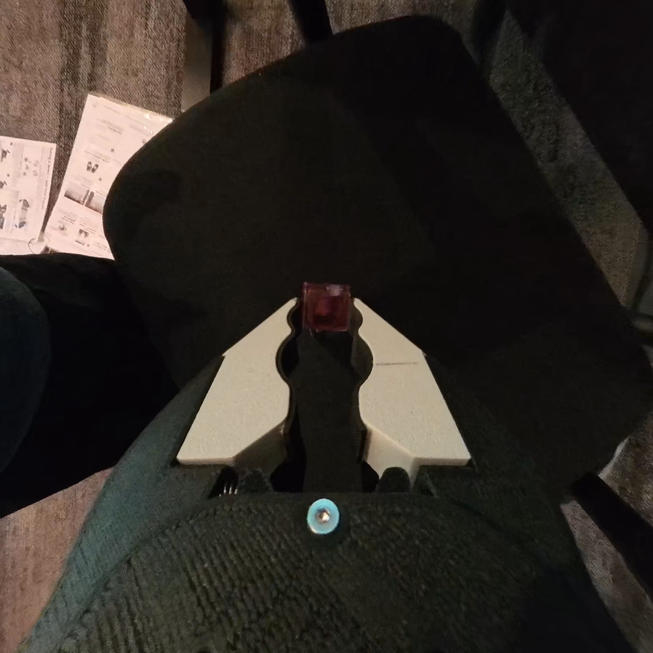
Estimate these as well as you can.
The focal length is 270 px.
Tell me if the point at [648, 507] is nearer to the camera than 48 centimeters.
Nope
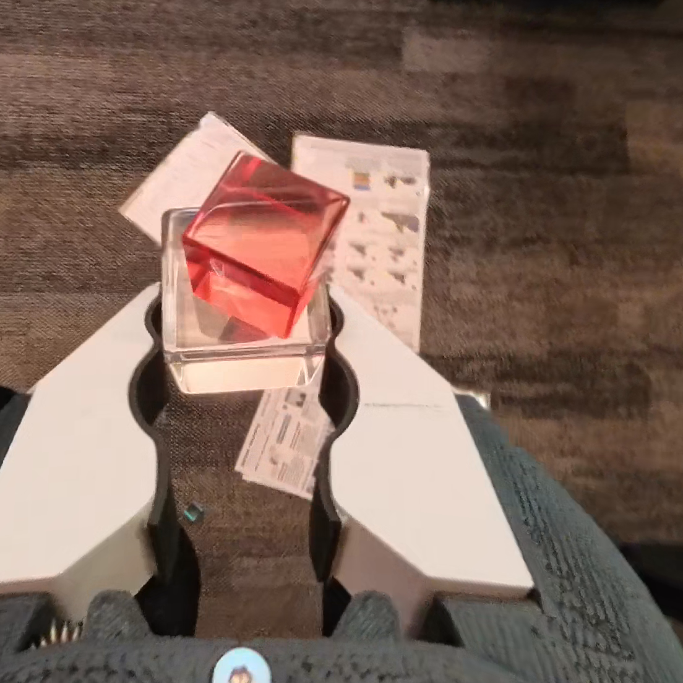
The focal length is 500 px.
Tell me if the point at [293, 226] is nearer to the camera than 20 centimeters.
Yep
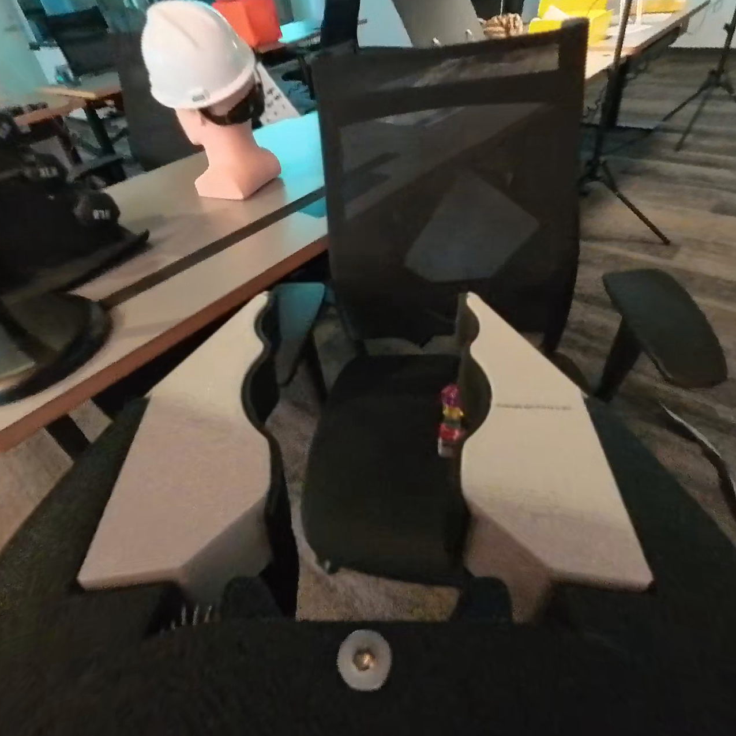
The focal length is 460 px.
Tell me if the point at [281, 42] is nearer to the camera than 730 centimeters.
Yep
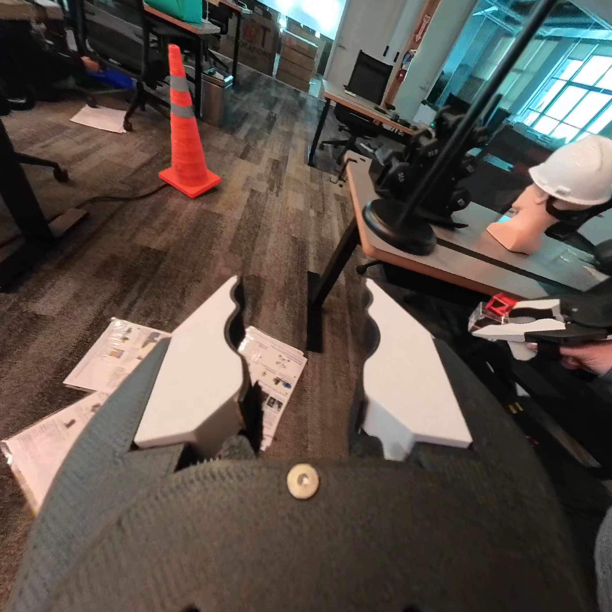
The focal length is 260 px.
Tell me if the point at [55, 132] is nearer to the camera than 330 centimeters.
Yep
